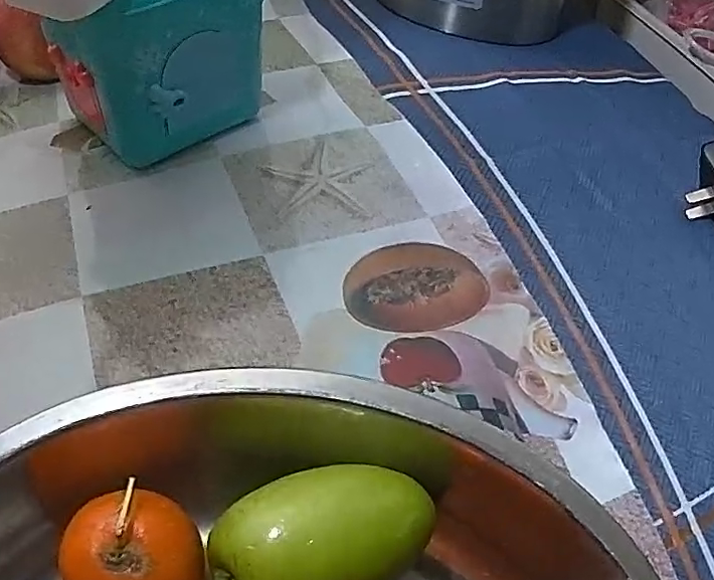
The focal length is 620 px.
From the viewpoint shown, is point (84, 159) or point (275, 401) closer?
point (275, 401)

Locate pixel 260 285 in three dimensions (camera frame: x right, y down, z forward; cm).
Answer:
(-3.3, -0.2, 21.2)

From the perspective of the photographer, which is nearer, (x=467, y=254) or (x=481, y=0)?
(x=467, y=254)

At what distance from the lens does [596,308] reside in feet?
0.737

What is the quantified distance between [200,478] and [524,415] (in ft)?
0.339

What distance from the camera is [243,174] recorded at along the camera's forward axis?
249mm

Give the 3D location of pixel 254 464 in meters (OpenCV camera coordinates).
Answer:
(-0.026, 0.046, 0.155)

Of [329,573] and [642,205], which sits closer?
[329,573]

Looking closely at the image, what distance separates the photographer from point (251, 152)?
259 millimetres

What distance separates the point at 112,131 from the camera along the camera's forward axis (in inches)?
9.26

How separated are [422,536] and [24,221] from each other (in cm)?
19.4

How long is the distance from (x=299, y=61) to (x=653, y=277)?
201 millimetres

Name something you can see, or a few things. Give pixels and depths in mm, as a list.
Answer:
- teal box (169,57): 216 mm
- steel bowl (249,384): 151 mm

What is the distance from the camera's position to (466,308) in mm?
215

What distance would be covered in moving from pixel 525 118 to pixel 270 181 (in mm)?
139

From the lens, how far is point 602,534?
135 mm

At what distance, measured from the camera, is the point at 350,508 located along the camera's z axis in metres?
0.134

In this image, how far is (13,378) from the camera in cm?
17.8
